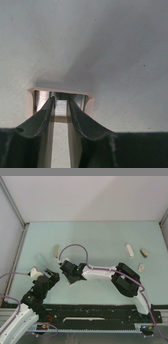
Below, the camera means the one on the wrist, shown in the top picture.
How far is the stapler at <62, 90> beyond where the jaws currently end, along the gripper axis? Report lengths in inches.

0.4 inches

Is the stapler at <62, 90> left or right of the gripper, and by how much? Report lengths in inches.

0.1 inches to the right

